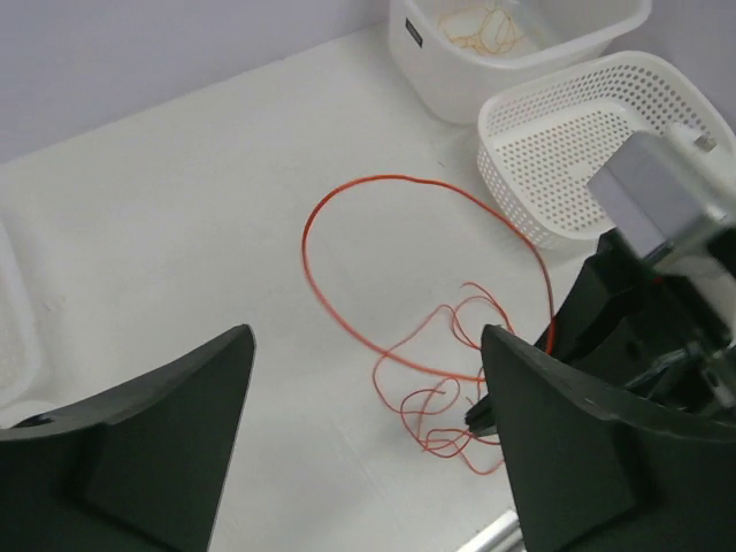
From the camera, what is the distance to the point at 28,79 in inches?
21.00

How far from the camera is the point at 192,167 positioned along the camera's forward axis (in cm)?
62.6

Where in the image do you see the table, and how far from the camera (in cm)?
[276, 357], 54.0 cm

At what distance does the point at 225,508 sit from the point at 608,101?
807 millimetres

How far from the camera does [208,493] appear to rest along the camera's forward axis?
4.40 inches

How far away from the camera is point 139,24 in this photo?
0.55 m

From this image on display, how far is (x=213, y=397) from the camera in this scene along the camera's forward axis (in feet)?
0.38

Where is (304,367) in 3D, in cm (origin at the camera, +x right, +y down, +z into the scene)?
(-8.0, 10.0, 53.9)

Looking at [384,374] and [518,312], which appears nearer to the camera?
[384,374]

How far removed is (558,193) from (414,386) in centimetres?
36.2

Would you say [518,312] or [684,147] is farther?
[518,312]

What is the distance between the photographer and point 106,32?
21.13 inches

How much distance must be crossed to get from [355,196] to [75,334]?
15.34 inches

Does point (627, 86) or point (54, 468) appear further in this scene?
point (627, 86)

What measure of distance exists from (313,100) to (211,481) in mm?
664

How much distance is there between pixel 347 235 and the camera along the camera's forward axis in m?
0.61

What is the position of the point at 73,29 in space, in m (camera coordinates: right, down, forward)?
(-0.343, -0.293, 0.515)

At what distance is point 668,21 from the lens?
0.65m
